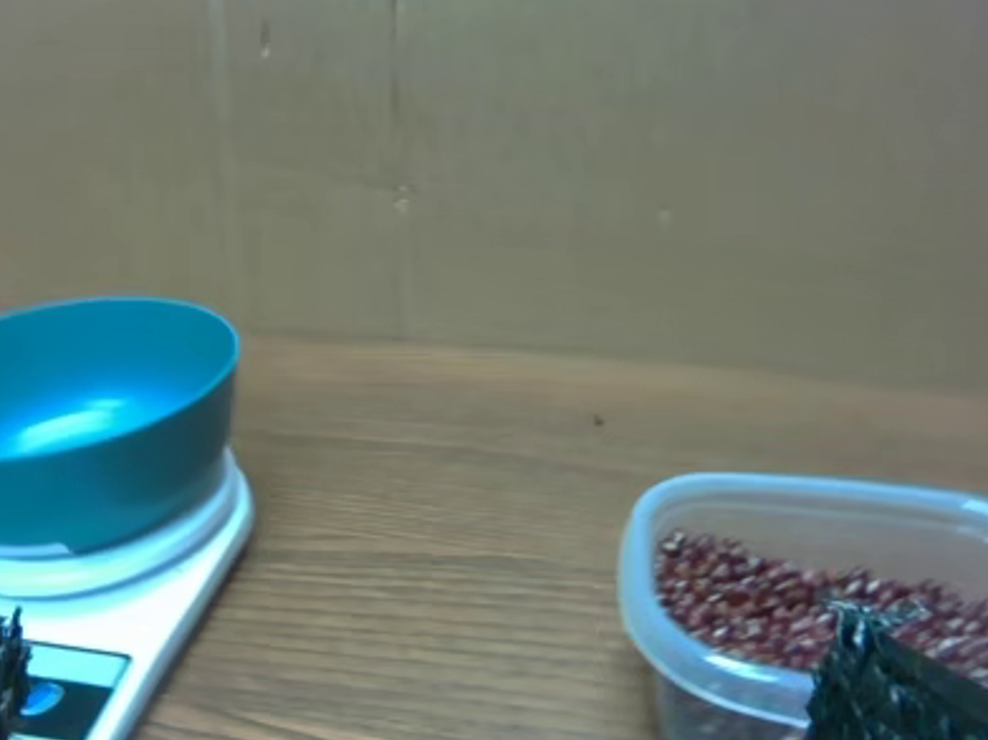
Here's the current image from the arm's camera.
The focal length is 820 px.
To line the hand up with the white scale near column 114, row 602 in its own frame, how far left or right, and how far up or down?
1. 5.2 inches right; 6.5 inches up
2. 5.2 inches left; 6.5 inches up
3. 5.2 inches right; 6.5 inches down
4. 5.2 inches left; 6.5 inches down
4
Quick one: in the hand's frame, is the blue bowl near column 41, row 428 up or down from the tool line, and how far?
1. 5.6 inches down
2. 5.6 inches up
1
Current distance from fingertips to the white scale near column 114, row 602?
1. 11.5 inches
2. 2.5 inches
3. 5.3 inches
1
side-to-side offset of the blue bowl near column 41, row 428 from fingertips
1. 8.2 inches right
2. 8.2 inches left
2
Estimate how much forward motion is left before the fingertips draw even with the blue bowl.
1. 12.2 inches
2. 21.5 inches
1
